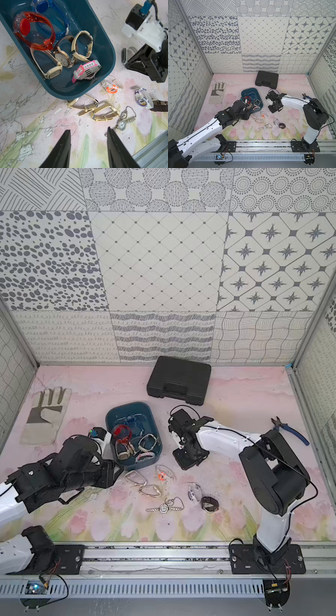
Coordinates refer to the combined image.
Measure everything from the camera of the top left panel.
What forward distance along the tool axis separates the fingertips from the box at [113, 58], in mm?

The box at [113, 58] is 146 mm ahead.

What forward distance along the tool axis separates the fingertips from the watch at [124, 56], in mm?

The watch at [124, 56] is 227 mm ahead.

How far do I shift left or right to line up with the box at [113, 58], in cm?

About 5.4 cm right, I think.

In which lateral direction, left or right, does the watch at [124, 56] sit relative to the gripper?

Right, as far as I can tell.

